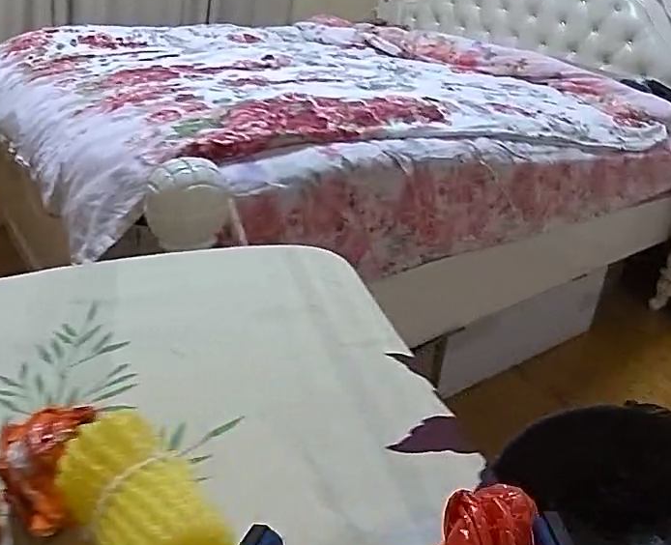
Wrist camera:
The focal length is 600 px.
The vector from the bed at [347, 125] to the orange wrapper at [38, 464] has a length of 73.9cm.
The orange wrapper at [38, 464] is at a depth of 19.6cm.
Checking the bed at [347, 125] against the point at [621, 317], the farther from the camera turns out to be the point at [621, 317].
